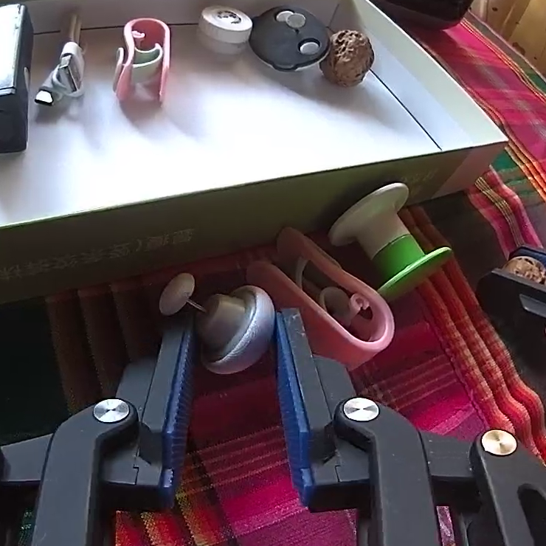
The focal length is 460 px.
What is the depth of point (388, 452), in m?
0.066
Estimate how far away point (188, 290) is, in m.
0.117
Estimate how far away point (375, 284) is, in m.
0.155
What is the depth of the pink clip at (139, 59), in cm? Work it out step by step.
Real size ~ 2.3 cm
Opposite edges: (117, 56), (169, 65)
Size in pixels = sqrt((169 - 117)**2 + (65 - 56)**2) = 53 px
Depth = focal length * real size / size in pixels = 460 * 2.3 / 53 = 20.0 cm
